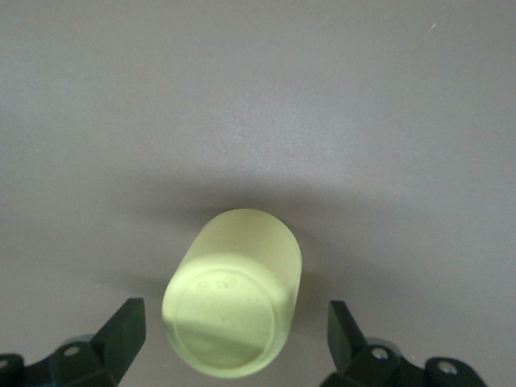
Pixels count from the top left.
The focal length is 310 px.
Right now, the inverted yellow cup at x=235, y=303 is 0.04 metres from the gripper tips.
